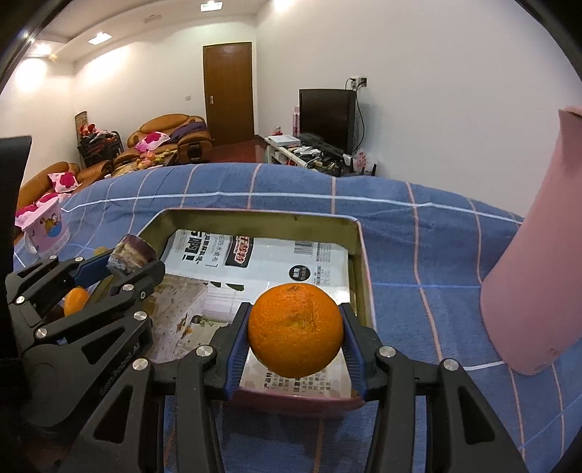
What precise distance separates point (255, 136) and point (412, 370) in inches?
179.31

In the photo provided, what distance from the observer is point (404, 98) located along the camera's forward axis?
0.906m

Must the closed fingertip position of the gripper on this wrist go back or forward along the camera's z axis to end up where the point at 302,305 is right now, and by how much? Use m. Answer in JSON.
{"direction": "back", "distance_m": 0.036}

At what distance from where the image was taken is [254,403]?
97 millimetres

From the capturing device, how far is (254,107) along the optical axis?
3548 millimetres

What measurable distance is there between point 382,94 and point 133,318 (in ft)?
4.933

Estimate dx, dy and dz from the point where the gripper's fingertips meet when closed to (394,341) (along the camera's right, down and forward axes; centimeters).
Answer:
(7.5, 3.3, 1.9)

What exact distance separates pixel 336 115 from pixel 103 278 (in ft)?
5.180

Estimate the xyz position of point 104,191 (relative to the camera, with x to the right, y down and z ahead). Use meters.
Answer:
(-0.327, -0.103, 0.275)

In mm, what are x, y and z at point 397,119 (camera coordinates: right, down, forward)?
(594, -751, 1019)

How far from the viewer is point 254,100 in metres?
3.459

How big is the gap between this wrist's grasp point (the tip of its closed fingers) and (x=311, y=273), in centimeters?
7.4

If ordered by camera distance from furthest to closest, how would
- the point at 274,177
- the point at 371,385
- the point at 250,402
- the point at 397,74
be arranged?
the point at 397,74 → the point at 274,177 → the point at 250,402 → the point at 371,385

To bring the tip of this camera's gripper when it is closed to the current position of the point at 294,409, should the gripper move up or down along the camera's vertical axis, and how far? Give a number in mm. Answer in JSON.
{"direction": "down", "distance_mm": 46}

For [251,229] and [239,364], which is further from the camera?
[251,229]

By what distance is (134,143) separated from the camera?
262.5 centimetres

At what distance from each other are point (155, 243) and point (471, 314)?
32.4 cm

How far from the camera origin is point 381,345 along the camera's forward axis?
78mm

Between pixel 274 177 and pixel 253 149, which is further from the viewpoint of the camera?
pixel 253 149

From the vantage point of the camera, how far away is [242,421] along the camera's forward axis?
105mm

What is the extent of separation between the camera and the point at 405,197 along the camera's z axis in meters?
0.217

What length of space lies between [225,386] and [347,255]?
173mm

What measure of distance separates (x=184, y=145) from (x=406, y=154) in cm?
278.1

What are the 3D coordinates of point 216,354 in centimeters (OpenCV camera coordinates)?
(-2.8, 3.8, 7.2)

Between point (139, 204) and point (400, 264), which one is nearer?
point (400, 264)

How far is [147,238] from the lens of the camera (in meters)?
0.185

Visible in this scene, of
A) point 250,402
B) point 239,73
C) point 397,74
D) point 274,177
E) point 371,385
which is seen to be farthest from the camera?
point 239,73
